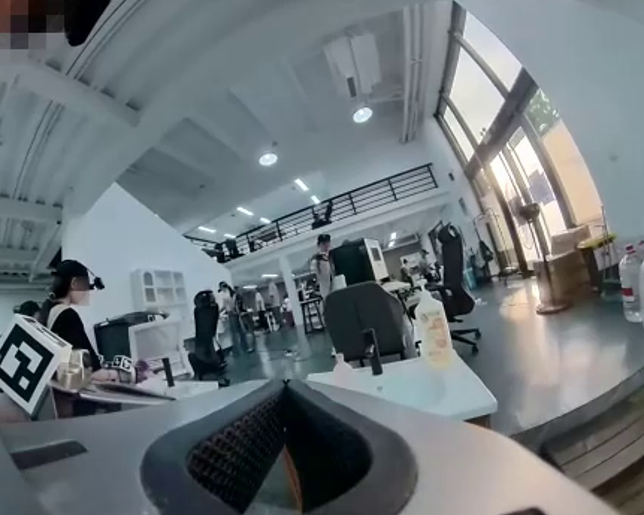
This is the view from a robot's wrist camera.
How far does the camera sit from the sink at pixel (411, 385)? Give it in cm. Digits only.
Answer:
66.0
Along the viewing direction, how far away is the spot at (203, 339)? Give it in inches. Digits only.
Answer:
81.6
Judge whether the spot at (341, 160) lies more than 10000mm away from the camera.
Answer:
nope
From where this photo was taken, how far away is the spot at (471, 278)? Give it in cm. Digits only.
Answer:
486.3
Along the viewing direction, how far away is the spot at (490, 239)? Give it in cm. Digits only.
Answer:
459.5
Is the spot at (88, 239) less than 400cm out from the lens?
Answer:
yep
